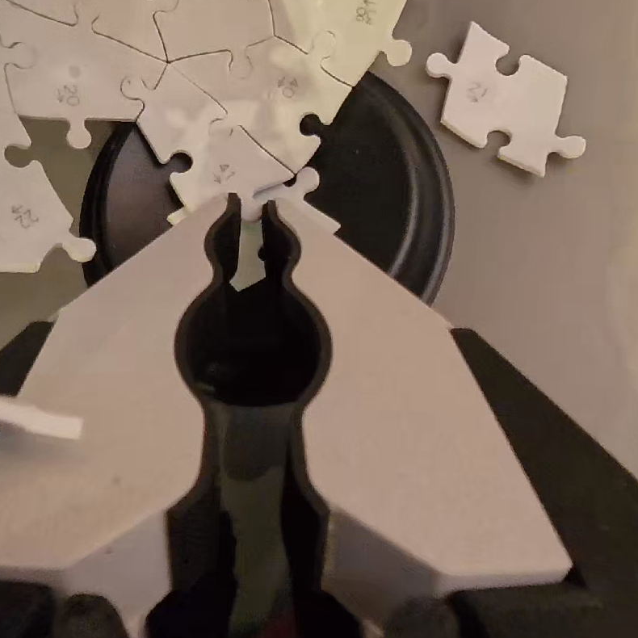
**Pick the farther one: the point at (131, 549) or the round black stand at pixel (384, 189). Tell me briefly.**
Probably the round black stand at pixel (384, 189).

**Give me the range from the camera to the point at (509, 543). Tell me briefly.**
Approximately 71 millimetres.

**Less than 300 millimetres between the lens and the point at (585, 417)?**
Yes

